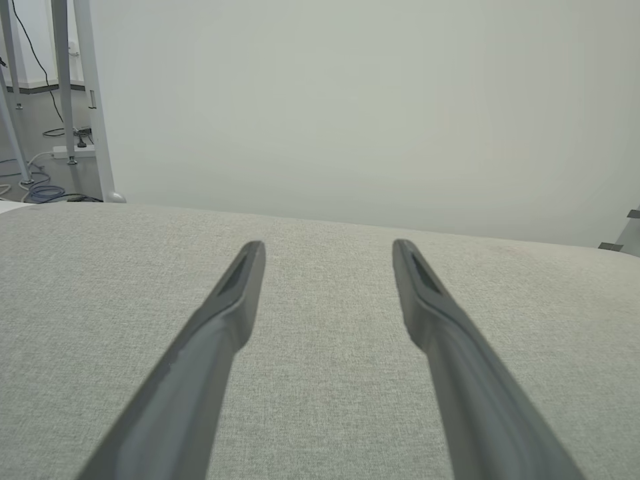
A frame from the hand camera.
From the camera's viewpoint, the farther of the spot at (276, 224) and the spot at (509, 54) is the spot at (509, 54).
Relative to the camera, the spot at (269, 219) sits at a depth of 464 mm.
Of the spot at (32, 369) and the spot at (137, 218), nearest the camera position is the spot at (32, 369).
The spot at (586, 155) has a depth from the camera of 657 mm.
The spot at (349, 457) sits 204 mm from the camera.
